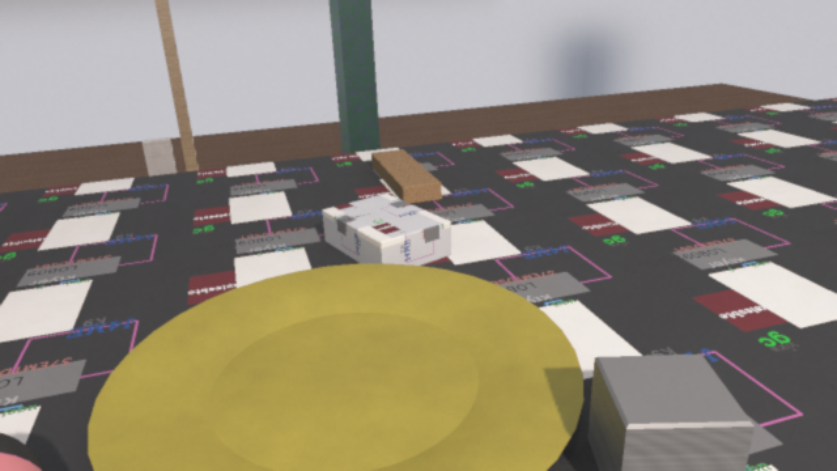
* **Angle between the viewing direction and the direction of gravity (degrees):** 68
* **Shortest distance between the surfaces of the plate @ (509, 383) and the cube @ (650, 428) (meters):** 0.005
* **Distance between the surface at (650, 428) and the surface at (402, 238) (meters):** 0.266
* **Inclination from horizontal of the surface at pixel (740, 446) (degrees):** 90
